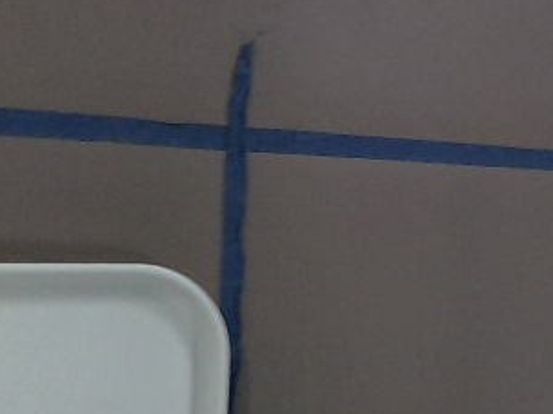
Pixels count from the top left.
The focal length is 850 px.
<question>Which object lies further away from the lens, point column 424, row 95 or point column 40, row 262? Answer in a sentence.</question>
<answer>Point column 424, row 95 is more distant.</answer>
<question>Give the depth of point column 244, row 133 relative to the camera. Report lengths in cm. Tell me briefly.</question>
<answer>Close to 35.1 cm.</answer>
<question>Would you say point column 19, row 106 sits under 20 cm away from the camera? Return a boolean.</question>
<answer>False</answer>
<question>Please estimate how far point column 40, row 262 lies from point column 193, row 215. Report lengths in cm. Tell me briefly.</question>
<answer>Roughly 5.8 cm.</answer>
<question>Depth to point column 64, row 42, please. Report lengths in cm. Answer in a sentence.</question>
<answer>The depth is 33.0 cm.</answer>
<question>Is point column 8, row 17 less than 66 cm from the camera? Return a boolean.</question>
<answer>True</answer>
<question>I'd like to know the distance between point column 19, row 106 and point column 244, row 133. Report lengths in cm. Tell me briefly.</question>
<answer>Straight line: 8.5 cm.</answer>
